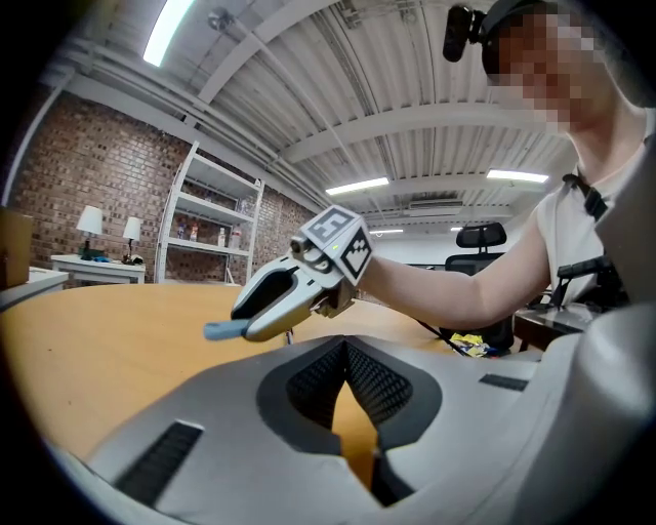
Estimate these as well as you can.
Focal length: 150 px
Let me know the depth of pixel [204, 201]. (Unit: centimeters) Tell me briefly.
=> The camera sees pixel [204, 201] at a depth of 116.9 centimeters.
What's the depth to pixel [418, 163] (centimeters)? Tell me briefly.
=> The depth of pixel [418, 163] is 242.4 centimeters.
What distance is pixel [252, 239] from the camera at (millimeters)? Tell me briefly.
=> Pixel [252, 239] sits 1679 millimeters from the camera.
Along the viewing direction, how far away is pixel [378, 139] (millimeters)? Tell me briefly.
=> Pixel [378, 139] lies at roughly 2028 millimeters from the camera.
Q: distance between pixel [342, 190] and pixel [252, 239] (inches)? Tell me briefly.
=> Pixel [252, 239] lies at a distance from pixel [342, 190] of about 68.0 inches.
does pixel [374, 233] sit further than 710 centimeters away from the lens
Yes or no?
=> no
